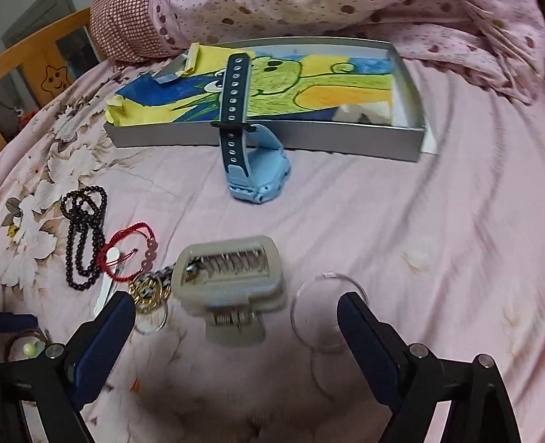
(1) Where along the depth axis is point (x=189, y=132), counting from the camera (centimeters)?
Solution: 24.3 centimeters
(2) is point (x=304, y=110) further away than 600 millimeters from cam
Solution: no
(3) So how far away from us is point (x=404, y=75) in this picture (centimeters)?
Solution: 25.9 centimeters
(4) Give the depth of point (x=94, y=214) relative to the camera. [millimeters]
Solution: 214 millimeters
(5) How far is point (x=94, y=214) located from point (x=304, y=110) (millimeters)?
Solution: 238 millimeters
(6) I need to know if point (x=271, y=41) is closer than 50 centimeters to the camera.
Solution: yes
